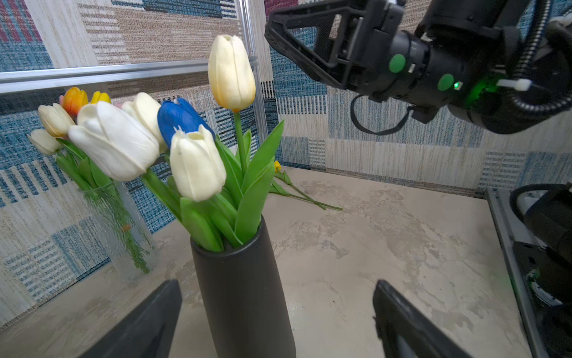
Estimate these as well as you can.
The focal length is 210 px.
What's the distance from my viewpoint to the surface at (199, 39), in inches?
It's about 24.4 in away.
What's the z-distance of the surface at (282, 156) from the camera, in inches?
About 36.6 in from the camera.
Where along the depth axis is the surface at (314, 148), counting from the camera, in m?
0.820 m from the camera.
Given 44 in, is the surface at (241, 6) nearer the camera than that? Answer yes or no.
yes
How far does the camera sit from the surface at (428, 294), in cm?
Roughly 35.4 cm.
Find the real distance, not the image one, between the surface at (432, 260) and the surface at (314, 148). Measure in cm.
Close to 50.9 cm.
